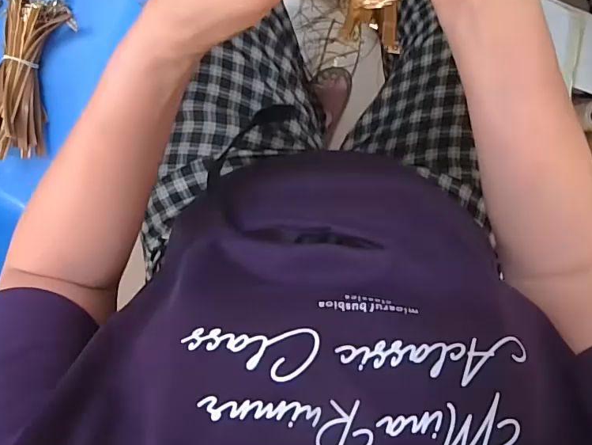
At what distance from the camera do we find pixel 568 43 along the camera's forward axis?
0.675 m

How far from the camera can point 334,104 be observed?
0.928 meters

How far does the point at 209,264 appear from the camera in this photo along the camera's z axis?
0.300 metres

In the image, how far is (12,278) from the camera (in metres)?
0.286

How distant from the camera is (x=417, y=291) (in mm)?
264

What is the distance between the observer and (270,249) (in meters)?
0.314

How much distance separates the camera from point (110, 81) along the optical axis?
0.229 m

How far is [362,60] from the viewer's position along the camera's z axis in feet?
3.161
